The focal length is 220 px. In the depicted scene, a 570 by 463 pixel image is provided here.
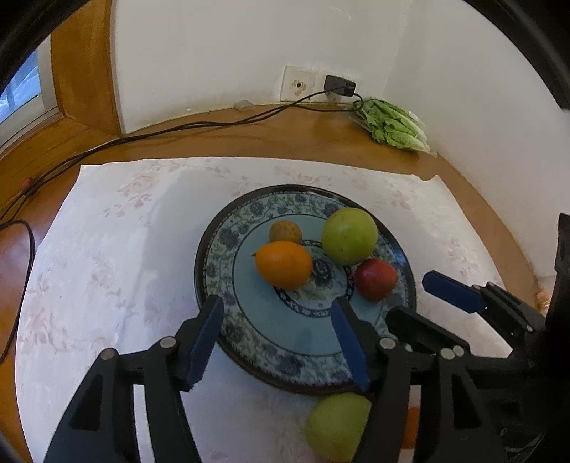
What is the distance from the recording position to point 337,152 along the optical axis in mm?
316

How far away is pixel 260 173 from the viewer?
242mm

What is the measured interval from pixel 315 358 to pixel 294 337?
0.79 inches

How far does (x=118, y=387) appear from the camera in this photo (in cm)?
4.8

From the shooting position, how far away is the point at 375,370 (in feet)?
0.208

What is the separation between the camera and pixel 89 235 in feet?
0.492

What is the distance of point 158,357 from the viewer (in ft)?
0.210

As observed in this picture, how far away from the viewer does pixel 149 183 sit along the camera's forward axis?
0.204 metres

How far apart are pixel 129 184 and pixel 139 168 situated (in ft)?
0.097

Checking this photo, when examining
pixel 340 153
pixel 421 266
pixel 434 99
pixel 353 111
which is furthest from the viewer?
pixel 434 99

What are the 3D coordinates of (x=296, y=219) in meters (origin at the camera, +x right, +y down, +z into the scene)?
(0.018, -0.020, 0.195)

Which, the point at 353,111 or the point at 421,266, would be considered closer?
the point at 421,266

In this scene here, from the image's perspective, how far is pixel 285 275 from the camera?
13.8cm

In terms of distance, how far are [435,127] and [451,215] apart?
40.7cm

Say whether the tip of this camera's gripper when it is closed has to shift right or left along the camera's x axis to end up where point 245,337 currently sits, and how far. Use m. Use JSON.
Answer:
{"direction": "left", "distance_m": 0.019}

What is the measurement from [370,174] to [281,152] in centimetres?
13.1

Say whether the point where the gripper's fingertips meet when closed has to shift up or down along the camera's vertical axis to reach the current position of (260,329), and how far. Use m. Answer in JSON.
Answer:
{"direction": "down", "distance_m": 0.021}

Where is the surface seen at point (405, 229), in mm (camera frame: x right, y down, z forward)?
(152, -16, 226)

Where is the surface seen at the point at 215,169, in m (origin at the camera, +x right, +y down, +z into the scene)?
(-0.070, -0.084, 0.236)

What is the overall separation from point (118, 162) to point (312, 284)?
0.276 metres

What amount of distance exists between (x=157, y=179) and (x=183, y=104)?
0.203 metres

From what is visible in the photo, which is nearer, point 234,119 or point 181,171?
point 181,171

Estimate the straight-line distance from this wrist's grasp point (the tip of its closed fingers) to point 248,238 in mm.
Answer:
61

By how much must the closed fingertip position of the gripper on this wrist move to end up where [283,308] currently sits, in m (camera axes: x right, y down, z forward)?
(0.005, 0.011, 0.015)

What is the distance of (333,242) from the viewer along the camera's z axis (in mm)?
153

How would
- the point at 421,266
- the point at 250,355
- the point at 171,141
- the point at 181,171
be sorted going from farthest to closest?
the point at 171,141 → the point at 181,171 → the point at 421,266 → the point at 250,355
